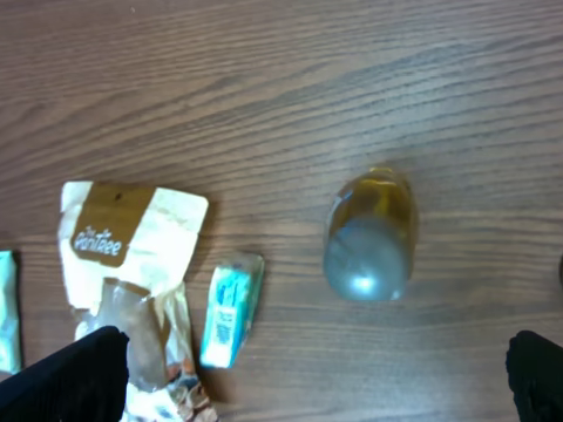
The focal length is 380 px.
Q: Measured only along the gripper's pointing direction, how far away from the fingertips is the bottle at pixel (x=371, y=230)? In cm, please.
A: Approximately 5 centimeters.
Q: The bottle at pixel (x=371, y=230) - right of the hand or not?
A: Yes.
